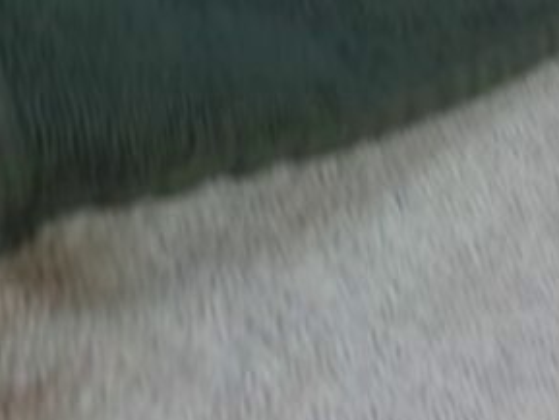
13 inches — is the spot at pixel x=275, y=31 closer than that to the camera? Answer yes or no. Yes.
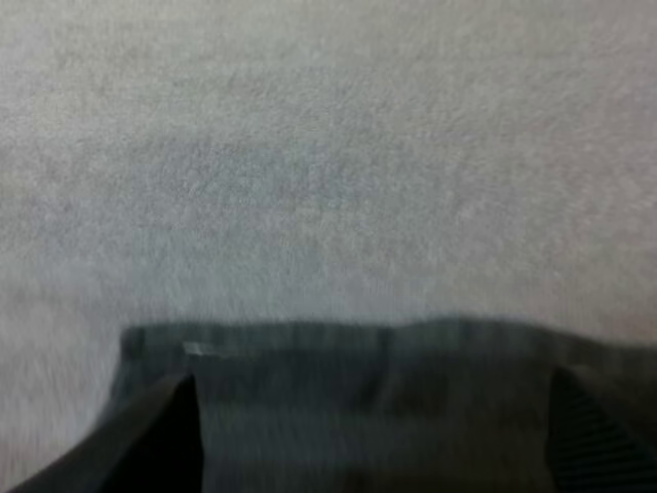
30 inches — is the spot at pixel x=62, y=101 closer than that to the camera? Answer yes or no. Yes.
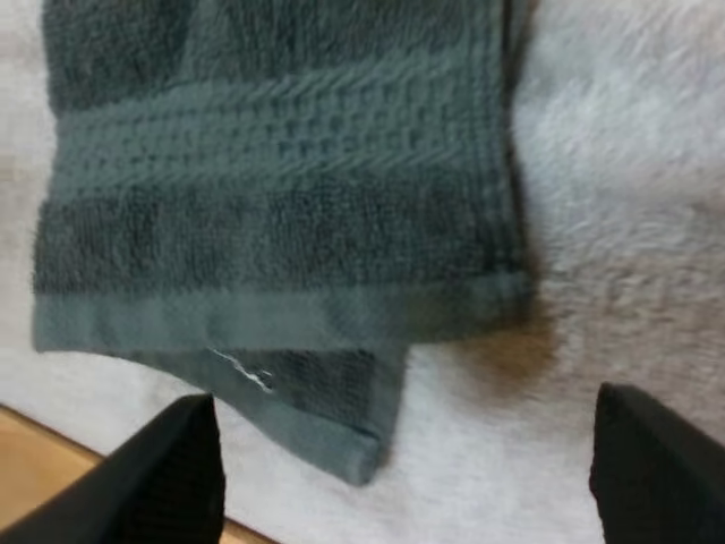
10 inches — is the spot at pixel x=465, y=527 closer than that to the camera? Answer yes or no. Yes.
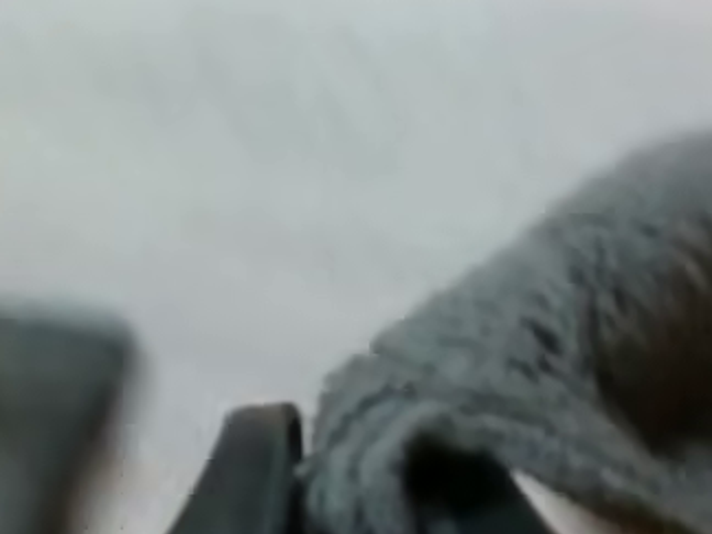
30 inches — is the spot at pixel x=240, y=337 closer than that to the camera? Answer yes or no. Yes.
